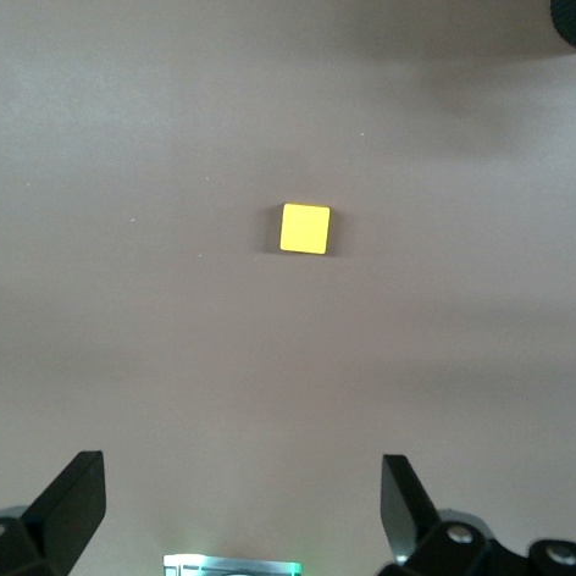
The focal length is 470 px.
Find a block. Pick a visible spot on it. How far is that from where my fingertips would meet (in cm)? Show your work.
Where the fingertips would meet: pixel (247, 466), depth ≈ 16.4 cm
Block: pixel (304, 222), depth ≈ 51.4 cm
Ahead = object depth − fingertip depth = 51.4 − 16.4 = 35.0 cm
Right of the fingertips ≈ 3.9 cm
Down from the fingertips ≈ -13.8 cm
Distance = √(ahead² + right² + down²) = √(35.0² + 3.9² + (-13.8)²) = 37.8 cm
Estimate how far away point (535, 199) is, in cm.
53.8
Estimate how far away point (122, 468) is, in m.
0.644
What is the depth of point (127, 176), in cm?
55.2
